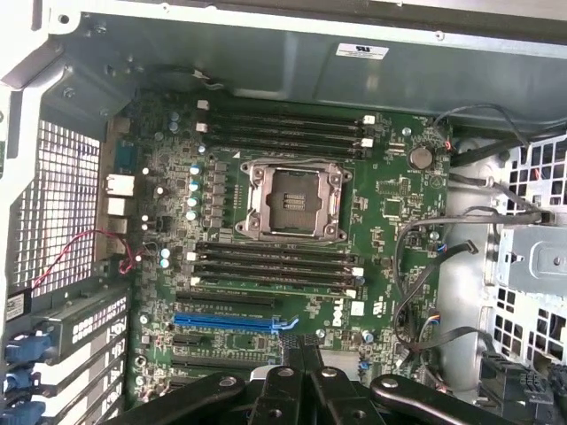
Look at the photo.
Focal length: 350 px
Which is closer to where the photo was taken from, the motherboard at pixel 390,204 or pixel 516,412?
The closer one is pixel 516,412.
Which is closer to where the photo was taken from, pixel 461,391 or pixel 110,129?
The closer one is pixel 110,129.
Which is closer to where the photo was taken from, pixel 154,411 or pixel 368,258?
The closer one is pixel 154,411.
